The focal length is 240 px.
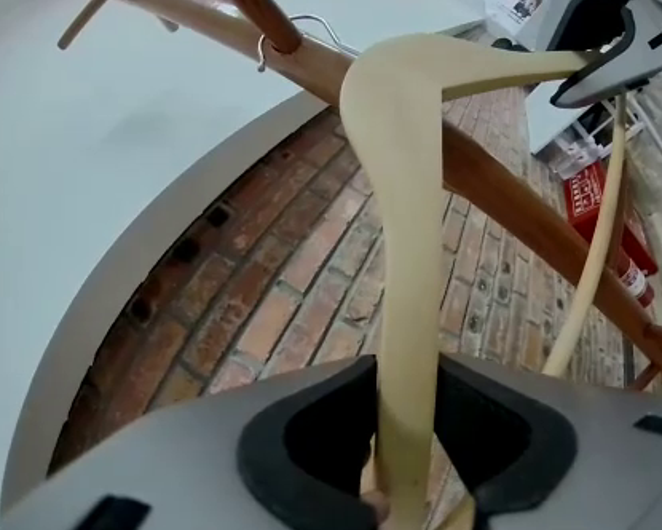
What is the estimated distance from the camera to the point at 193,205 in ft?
1.07

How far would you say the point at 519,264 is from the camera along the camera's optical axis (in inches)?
19.57

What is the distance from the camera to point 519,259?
0.50 m

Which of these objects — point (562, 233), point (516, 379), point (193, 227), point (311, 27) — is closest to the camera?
point (516, 379)

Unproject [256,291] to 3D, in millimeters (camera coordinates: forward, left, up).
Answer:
(378, 115, -40)

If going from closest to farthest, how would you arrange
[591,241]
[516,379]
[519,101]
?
[516,379]
[591,241]
[519,101]

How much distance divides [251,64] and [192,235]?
0.996 ft

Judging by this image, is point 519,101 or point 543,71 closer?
point 543,71

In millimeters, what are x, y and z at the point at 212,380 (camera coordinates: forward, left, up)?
(326, 170, -160)

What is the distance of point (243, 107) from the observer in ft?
1.03

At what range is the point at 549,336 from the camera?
0.44 metres

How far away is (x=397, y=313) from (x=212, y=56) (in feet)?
1.69

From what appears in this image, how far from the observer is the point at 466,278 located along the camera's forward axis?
45.4 cm

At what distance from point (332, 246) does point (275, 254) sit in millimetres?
97

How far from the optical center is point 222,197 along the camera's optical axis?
1.364 feet

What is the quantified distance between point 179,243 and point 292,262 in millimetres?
185

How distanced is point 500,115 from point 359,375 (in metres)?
1.24

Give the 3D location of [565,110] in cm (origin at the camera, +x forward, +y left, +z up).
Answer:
(56.1, -92.5, 64.2)

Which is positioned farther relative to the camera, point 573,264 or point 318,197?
point 318,197

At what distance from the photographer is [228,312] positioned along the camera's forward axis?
36.1cm

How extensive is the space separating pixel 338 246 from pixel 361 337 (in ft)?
0.52

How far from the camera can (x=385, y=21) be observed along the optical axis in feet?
1.96

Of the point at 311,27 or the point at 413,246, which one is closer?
the point at 413,246
